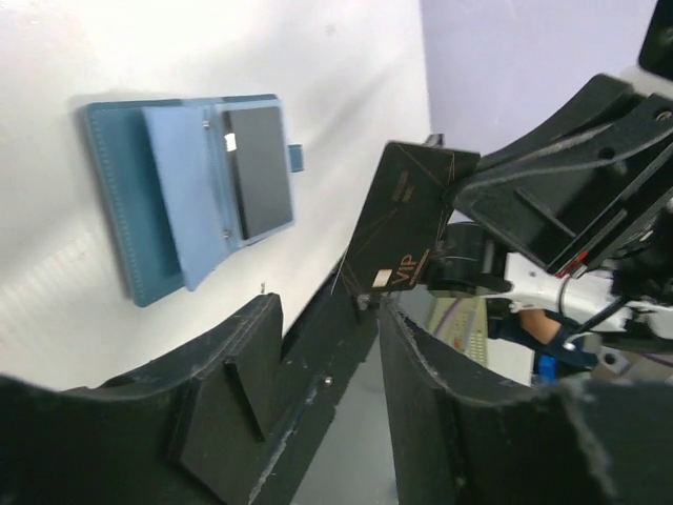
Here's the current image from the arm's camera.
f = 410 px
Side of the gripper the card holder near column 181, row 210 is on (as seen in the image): left
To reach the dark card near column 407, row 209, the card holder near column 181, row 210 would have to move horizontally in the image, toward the right.
